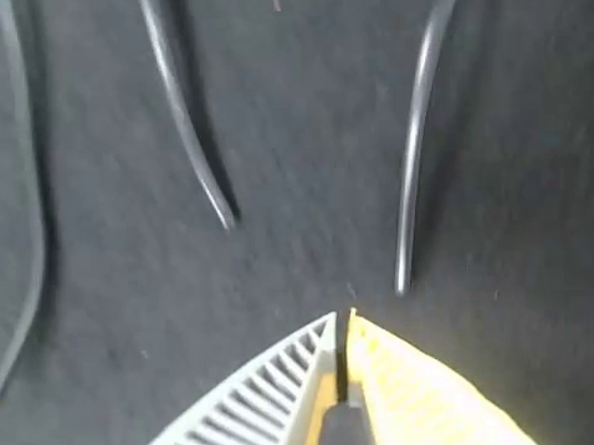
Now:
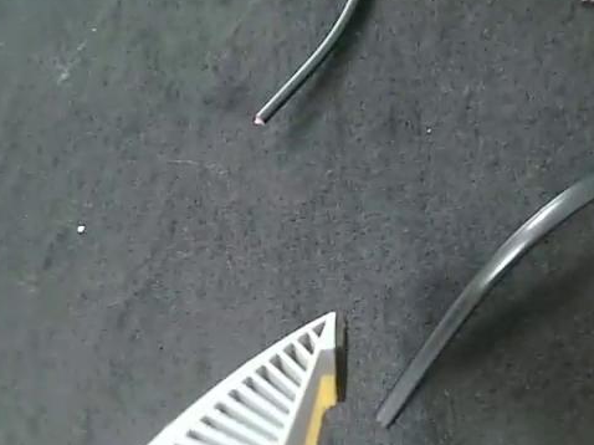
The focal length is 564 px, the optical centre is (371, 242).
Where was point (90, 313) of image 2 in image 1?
out of view
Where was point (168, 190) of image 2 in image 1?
out of view
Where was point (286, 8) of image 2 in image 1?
out of view
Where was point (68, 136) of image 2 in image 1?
out of view
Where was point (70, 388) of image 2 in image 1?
out of view
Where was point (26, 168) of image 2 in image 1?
out of view
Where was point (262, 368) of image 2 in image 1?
on the gripper
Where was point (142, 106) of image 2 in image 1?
out of view
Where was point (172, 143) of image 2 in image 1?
out of view
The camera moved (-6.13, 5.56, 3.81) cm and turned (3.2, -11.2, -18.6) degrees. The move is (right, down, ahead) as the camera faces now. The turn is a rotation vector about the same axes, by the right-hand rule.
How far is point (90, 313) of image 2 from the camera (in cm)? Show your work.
Same point in image 1: out of view, so can't triangulate
Estimated depth ≈ 17.4 cm
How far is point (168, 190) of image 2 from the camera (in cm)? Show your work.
Same point in image 1: out of view, so can't triangulate
Estimated depth ≈ 17.0 cm
